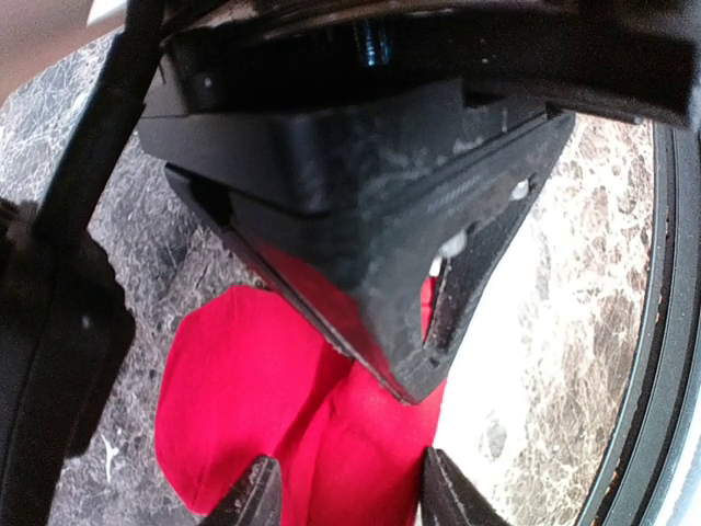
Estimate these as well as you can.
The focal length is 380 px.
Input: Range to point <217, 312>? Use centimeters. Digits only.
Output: 11.1
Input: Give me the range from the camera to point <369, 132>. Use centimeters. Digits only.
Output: 2.8
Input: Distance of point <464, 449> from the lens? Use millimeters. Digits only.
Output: 112
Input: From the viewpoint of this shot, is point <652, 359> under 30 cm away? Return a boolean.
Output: true
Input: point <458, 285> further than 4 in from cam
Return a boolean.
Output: false
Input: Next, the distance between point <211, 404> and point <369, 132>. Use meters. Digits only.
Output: 0.102
